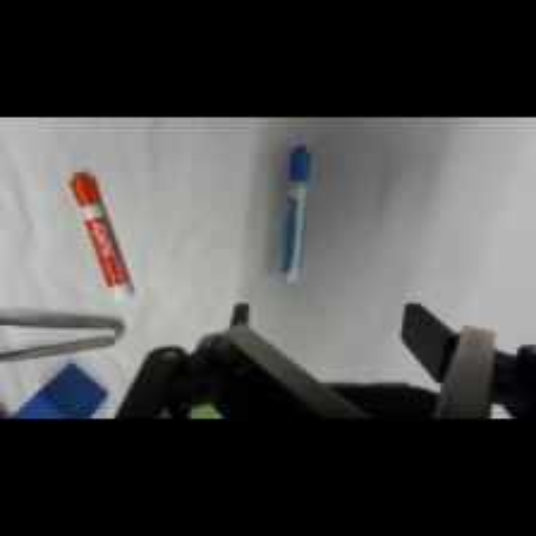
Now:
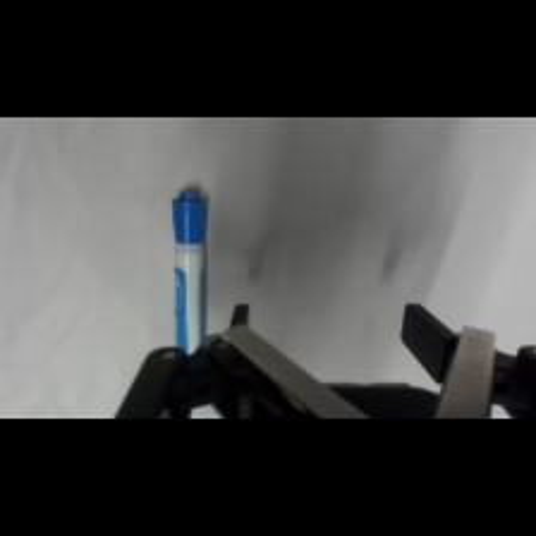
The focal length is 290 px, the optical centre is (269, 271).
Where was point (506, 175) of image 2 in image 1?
[519, 133]
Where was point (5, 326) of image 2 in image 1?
[178, 238]
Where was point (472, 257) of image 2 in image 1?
[494, 195]
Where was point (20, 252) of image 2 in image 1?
[192, 189]
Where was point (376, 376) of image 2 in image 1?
[420, 287]
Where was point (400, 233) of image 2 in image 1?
[439, 177]
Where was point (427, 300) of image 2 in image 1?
[459, 228]
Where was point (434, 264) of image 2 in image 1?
[464, 200]
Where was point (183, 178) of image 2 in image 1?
[293, 140]
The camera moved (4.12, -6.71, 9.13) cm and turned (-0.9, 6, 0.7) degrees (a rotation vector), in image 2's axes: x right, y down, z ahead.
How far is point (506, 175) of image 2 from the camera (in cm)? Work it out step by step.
In image 1: (519, 133)
Lens distortion: small
With the camera's turn undone = (519, 133) rotated by (0.9, -6, -0.7) degrees = (470, 136)
Disparity in y = 136 - 175 = -39 px
Pixels from centre = 136 - 271 = -135 px
Depth = (focal length × move down - pixels from centre × move ahead) / disparity = (290 × (-6.71) - (-135) × 9.13) / (-39) = (-1945.9 - (-1232.55)) / (-39) = -713.35 / (-39) = 18.3 cm
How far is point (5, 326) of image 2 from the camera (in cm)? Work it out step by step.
In image 1: (178, 238)
Lens distortion: small
With the camera's turn undone = (178, 238) rotated by (0.9, -6, -0.7) degrees = (143, 233)
Disparity in x = 143 - 5 = 138 px
Pixels from centre = 143 - 269 = -126 px
Depth = (focal length × move right - pixels from centre × move ahead) / disparity = (290 × 4.12 - (-126) × 9.13) / 138 = (1194.8 - (-1150.38)) / 138 = 2345.18 / 138 = 17.0 cm
